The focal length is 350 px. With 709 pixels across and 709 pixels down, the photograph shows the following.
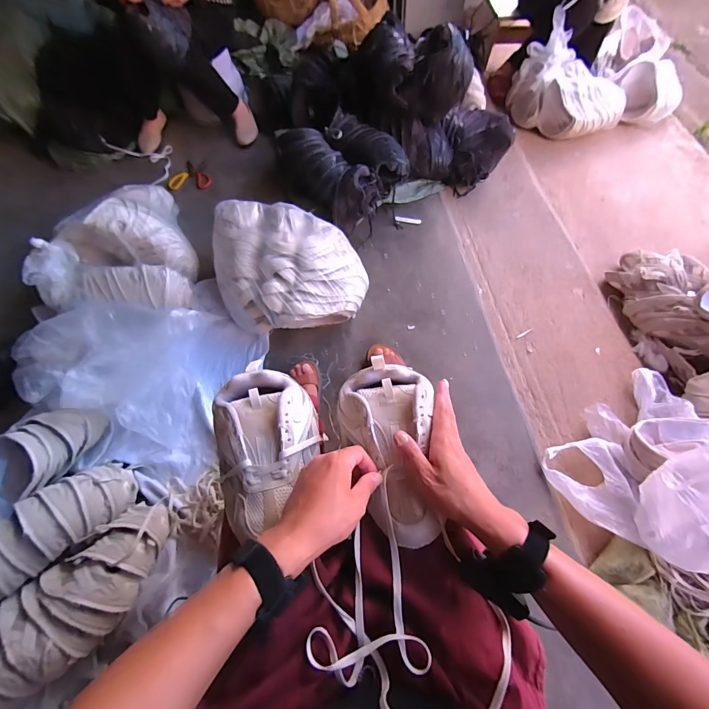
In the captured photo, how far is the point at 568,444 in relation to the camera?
0.85m

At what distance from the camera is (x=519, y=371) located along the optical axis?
3.243ft

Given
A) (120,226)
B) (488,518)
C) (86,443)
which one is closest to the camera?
(488,518)

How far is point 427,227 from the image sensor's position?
47.92 inches

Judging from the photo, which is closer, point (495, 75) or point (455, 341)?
point (455, 341)

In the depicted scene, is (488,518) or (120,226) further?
(120,226)

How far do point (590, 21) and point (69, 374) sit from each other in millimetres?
1979

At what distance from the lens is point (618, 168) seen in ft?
4.55

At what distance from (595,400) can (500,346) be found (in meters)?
0.27

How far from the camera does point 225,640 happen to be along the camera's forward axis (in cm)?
26.5

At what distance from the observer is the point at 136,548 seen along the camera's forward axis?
0.71m

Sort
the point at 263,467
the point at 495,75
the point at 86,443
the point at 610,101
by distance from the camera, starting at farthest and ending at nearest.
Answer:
the point at 495,75 > the point at 610,101 > the point at 86,443 > the point at 263,467

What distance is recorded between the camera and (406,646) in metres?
0.37

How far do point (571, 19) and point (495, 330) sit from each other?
116.6 centimetres

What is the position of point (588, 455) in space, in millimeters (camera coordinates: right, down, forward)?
(556, 240, 836)

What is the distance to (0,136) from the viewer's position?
1402 mm

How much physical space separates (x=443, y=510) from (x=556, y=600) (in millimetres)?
117

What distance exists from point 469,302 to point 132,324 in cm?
92.6

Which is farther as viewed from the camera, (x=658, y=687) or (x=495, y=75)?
(x=495, y=75)

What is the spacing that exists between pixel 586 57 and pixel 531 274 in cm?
99.4

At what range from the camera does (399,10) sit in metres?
1.60

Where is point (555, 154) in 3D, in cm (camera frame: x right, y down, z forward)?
(80.8, -80.2, 141.6)

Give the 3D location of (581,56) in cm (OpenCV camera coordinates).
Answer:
(87.7, -114.6, 135.9)
